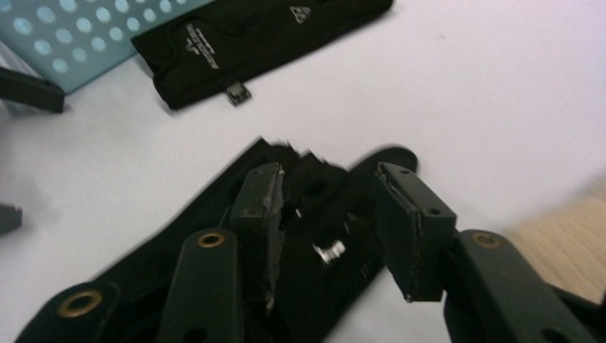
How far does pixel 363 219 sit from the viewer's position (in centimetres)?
15.2

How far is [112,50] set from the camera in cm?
24.1

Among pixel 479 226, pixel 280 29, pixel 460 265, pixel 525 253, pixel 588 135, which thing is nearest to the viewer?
pixel 460 265

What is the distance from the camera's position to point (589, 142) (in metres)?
0.17

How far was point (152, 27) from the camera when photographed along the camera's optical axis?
25.4 centimetres

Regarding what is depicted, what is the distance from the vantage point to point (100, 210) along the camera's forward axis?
0.594 feet

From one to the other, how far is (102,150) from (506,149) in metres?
0.25

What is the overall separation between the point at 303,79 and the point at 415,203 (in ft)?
0.54

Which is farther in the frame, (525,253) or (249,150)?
(249,150)

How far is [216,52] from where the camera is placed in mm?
225

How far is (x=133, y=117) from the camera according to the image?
0.22 meters

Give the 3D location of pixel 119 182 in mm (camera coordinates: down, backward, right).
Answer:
(7, -190, -113)

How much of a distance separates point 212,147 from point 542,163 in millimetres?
190

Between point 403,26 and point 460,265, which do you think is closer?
point 460,265

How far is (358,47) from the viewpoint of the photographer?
0.763 ft

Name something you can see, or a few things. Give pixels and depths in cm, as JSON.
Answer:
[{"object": "black glove", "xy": [315, 215], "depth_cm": 15.3}]

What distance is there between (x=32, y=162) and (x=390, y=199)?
23.8 cm

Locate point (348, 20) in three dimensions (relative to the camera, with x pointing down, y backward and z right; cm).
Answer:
(-11.7, -24.1, 3.5)
